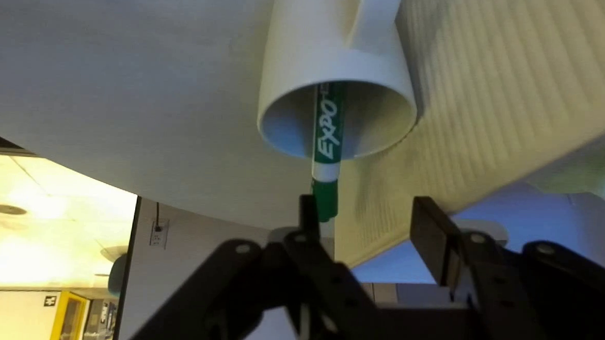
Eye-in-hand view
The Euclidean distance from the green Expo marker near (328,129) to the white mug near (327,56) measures 1.9 inches.
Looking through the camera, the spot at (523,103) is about 5.0 inches away.
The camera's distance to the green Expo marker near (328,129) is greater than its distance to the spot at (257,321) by 3.4 inches.
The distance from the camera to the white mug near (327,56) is 6.5 inches.
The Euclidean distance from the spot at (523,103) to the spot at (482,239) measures 1.9 inches.
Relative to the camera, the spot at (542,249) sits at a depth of 4.7 inches.
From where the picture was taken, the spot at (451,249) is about 5.2 inches away.
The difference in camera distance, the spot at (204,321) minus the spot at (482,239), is -1.5 inches.
